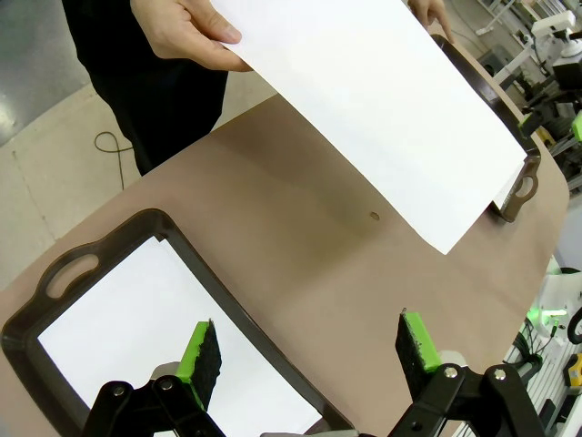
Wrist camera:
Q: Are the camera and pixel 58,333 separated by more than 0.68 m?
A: No
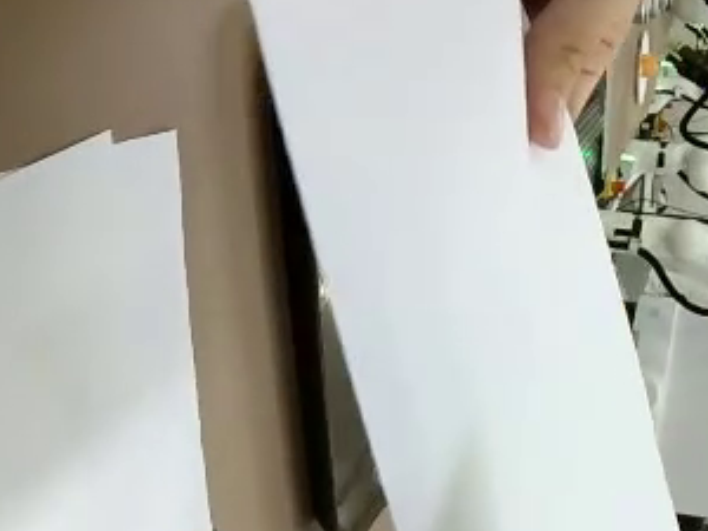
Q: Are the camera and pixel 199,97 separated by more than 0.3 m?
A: Yes
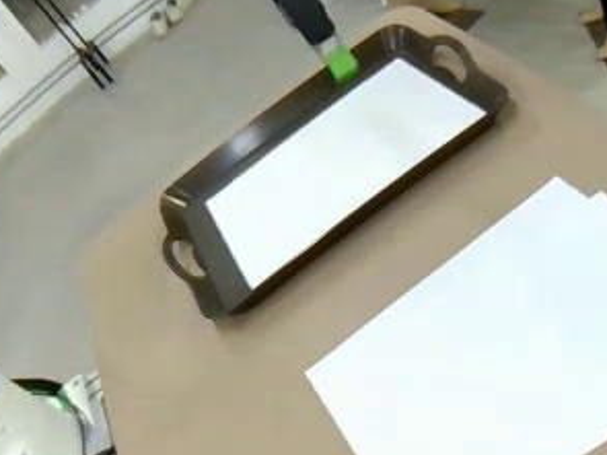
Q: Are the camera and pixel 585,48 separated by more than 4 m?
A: No
